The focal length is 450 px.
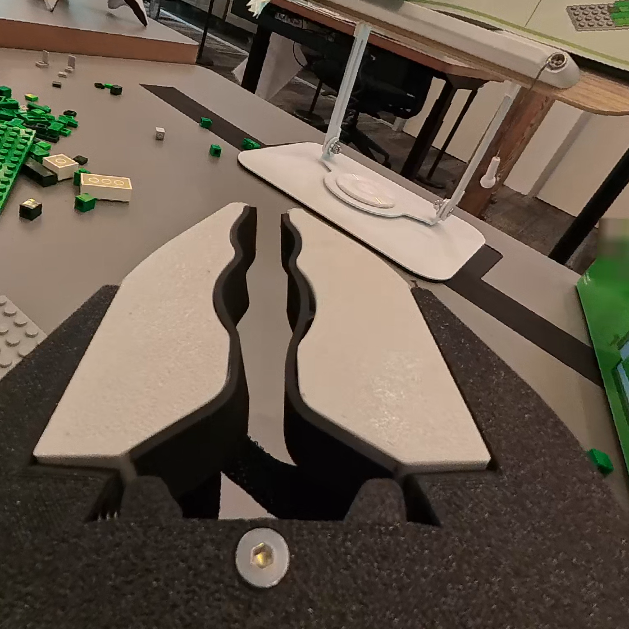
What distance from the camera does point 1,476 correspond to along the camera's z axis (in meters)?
0.060

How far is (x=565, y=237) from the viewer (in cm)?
140.4

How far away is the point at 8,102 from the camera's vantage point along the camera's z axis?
1.061 ft

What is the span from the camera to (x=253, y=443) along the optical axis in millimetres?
194

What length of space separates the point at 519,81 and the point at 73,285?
1.069 ft

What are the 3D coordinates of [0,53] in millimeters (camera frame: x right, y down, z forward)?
(-336, -280, 410)

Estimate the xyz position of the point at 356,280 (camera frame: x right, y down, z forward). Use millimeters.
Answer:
(8, -9, 98)

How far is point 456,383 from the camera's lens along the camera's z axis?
0.262ft

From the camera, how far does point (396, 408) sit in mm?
75

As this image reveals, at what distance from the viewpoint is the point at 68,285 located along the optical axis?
217 millimetres

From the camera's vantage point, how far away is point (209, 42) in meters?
4.300

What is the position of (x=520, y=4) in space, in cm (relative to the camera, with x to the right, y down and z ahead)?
(14.2, -21.7, 29.9)

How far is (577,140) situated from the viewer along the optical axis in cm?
324.0
